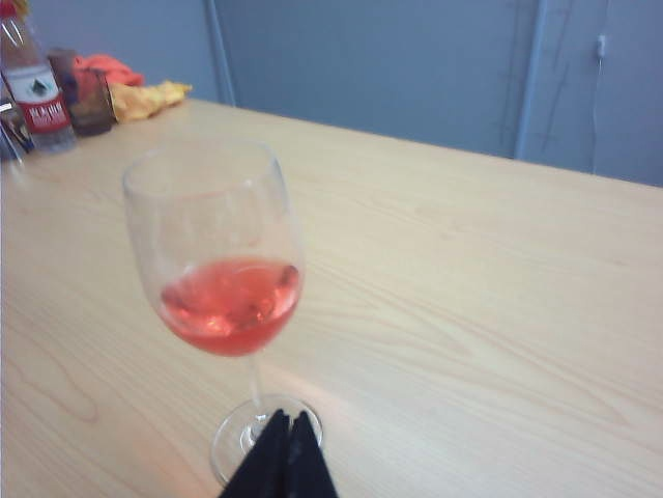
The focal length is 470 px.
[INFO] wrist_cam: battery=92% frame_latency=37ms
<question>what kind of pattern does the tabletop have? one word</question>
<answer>Woodgrain</answer>
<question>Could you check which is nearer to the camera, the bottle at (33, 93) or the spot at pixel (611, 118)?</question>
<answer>bottle at (33, 93)</answer>
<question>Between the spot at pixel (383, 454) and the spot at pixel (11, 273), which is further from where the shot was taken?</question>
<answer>spot at pixel (11, 273)</answer>
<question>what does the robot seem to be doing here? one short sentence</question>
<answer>It looks like the gripper is reaching for the stem or base of a stemmed glass.</answer>
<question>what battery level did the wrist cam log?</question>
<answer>92%</answer>
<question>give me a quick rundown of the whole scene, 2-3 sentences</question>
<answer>A stemmed glass with some red liquid stands on a light wood-look table, with dark gripper tips at the bottom of the view. At the far left there's a bottle with a red and white label, a brownish cup, and crumpled orange-red and yellow cloths. A blue-grey wall is behind the table.</answer>
